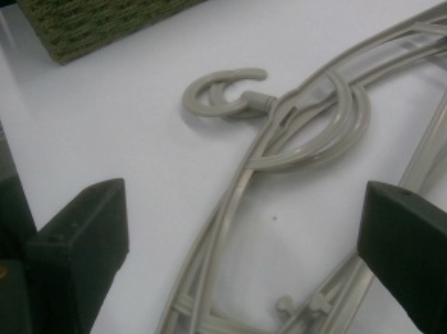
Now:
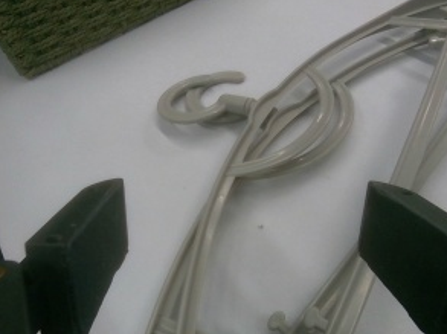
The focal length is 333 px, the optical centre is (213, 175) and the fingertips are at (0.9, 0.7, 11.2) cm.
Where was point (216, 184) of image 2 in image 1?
[235, 176]
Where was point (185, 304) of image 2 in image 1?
[202, 283]
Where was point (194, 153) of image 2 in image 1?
[215, 145]
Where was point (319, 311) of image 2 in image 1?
[324, 297]
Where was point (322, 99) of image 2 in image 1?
[341, 101]
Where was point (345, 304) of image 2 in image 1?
[347, 293]
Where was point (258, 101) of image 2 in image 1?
[279, 100]
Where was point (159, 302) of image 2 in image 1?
[178, 280]
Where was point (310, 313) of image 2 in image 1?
[315, 298]
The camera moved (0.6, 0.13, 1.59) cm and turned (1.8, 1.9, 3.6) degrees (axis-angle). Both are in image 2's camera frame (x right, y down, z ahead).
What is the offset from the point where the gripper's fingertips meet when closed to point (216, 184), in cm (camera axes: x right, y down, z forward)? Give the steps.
Same point in image 1: (235, 176)
Lens distortion: small
Corrected for the turn = (235, 176) rotated by (-1.8, -1.9, -3.6) degrees = (224, 185)
Parallax in x = 224 - 216 = 8 px, too small to triangulate
Depth: about 20.5 cm
Right of the camera = (x - centre x) * depth / focal length = (216 - 213) * 20.5 / 333 = 0.2 cm
Down from the camera = (y - centre y) * depth / focal length = (184 - 175) * 20.5 / 333 = 0.6 cm
From the fingertips = (right, down, depth) - fingertips = (0.2, 0.6, 20.5) - (0.9, 0.7, 11.2) = (-0.7, -0.1, 9.3) cm
Would the fingertips close on that exact spot? no
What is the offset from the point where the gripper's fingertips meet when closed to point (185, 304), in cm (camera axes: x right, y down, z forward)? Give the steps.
Same point in image 1: (202, 283)
Lens distortion: small
Corrected for the turn = (202, 283) rotated by (-1.8, -1.9, -3.6) degrees = (198, 296)
Parallax in x = 198 - 185 = 13 px
Pixels from centre = 198 - 213 = -15 px
Depth = (focal length * move right - pixels from centre * move ahead) / parallax = (333 * 0.6 - (-15) * 1.59) / 13 = (199.8 - (-23.85)) / 13 = 223.65 / 13 = 17.2 cm
Right of the camera = (x - centre x) * depth / focal length = (185 - 213) * 17.2 / 333 = -1.4 cm
Down from the camera = (y - centre y) * depth / focal length = (304 - 175) * 17.2 / 333 = 6.7 cm
From the fingertips = (right, down, depth) - fingertips = (-1.4, 6.7, 17.2) - (0.9, 0.7, 11.2) = (-2.3, 6.0, 6.0) cm
Would the fingertips close on that exact spot? no
